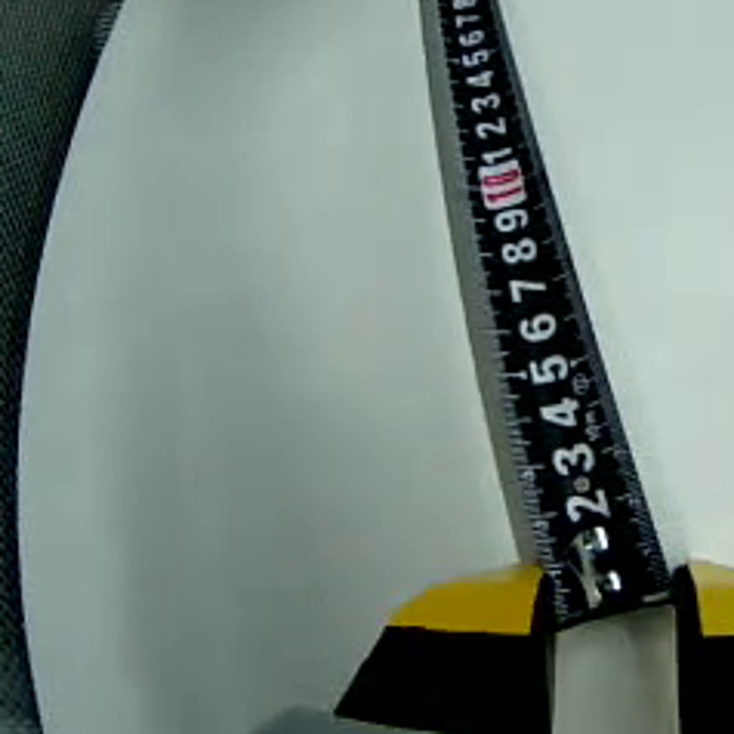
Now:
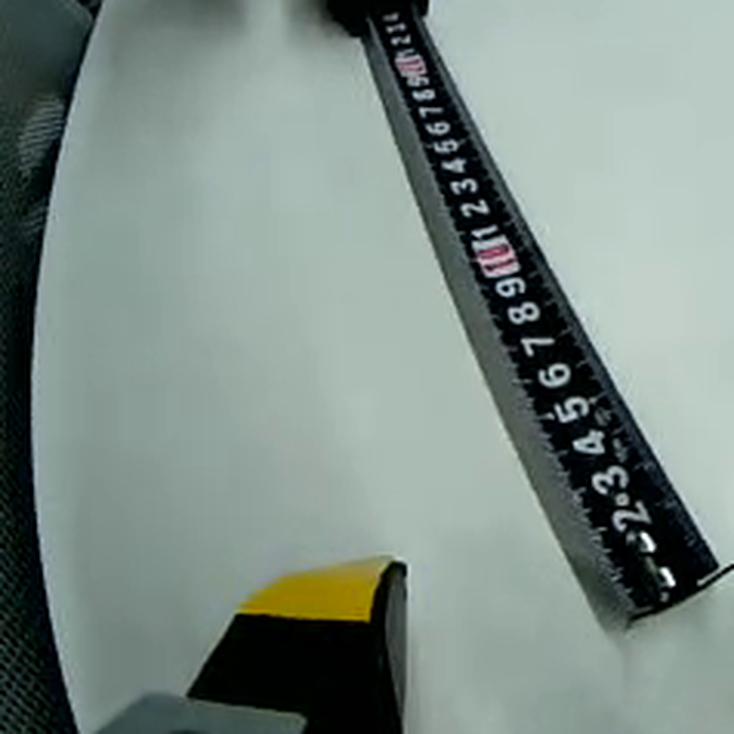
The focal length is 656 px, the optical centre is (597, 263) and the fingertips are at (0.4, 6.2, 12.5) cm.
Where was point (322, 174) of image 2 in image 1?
[357, 81]
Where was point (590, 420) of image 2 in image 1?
[566, 386]
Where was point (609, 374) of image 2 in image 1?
[594, 334]
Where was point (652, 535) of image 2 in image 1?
[607, 531]
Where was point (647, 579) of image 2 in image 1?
[583, 582]
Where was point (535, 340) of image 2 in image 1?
[524, 284]
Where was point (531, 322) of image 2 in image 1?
[526, 262]
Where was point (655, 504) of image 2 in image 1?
[616, 497]
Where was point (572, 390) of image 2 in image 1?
[553, 347]
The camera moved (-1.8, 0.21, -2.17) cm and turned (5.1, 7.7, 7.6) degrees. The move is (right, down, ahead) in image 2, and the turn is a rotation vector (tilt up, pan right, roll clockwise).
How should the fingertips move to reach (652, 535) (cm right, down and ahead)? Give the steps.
In image 1: (607, 531)
Lens distortion: large, but it mostly cancels out here
Corrected for the turn = (607, 531) rotated by (-5.1, -7.7, -7.6) degrees = (558, 605)
Disparity in x = 558 − 652 = -94 px
Pixels from centre = 558 − 597 = -39 px
Depth = (focal length × move right − pixels from centre × move ahead) / disparity = (656 × (-1.8) − (-39) × (-2.17)) / (-94) = (-1180.8 − 84.63) / (-94) = -1265.43 / (-94) = 13.5 cm
Right of the camera ≈ 1.2 cm
Down from the camera ≈ 5.9 cm
Offset = (right, down, depth) − fingertips = (1.2, 5.9, 13.5) − (0.4, 6.2, 12.5) = (0.8, -0.3, 1.0) cm
Between the fingers? maybe
